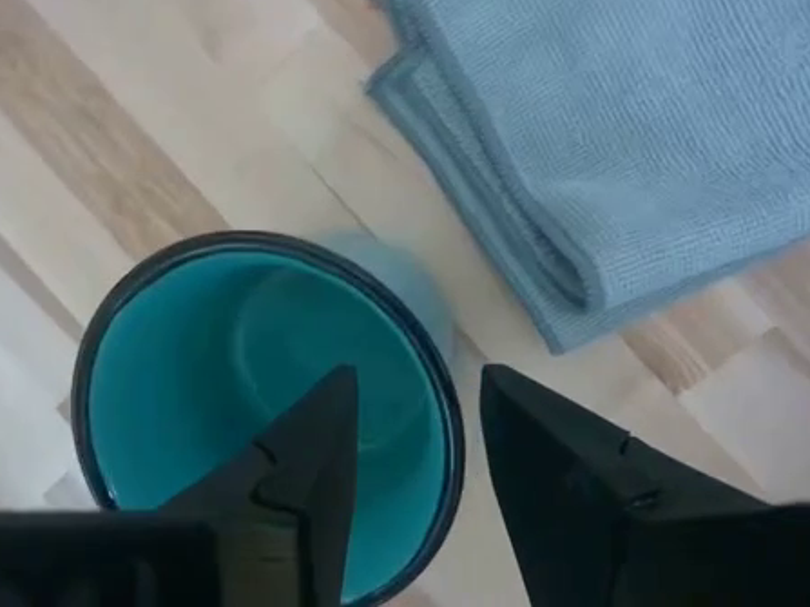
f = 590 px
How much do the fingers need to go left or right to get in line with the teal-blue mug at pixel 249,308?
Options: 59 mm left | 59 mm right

59 mm left

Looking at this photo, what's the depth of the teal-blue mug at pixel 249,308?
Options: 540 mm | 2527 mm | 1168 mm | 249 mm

249 mm

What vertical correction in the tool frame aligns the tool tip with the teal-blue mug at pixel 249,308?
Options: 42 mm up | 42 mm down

42 mm down

